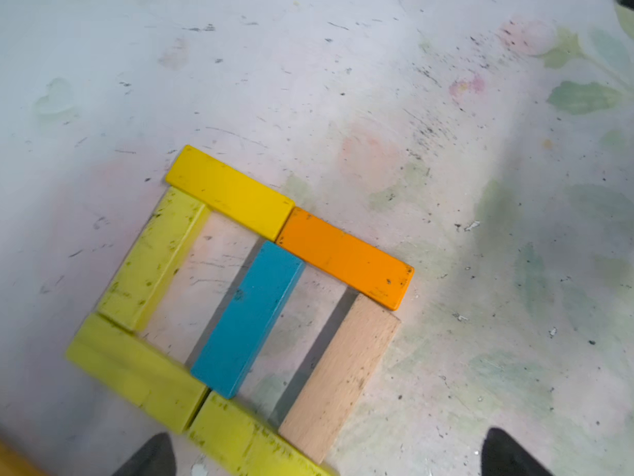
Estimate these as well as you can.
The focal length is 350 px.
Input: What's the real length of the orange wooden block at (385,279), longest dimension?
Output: 0.088 m.
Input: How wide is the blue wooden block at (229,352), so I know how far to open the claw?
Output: 0.031 m or so.
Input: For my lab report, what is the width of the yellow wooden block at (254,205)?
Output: Probably around 0.029 m.
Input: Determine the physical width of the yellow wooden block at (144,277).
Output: roughly 0.034 m
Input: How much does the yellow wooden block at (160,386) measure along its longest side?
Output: It measures roughly 0.090 m.
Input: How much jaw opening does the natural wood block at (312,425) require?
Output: That'd be about 0.030 m.
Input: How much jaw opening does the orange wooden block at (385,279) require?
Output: Probably around 0.027 m.
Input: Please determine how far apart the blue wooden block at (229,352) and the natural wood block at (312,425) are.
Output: Approximately 0.063 m.
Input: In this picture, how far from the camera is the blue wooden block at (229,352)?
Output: Estimated at 0.212 m.
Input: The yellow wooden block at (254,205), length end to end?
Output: 0.090 m, roughly.
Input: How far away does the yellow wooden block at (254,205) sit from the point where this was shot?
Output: Approximately 0.236 m.
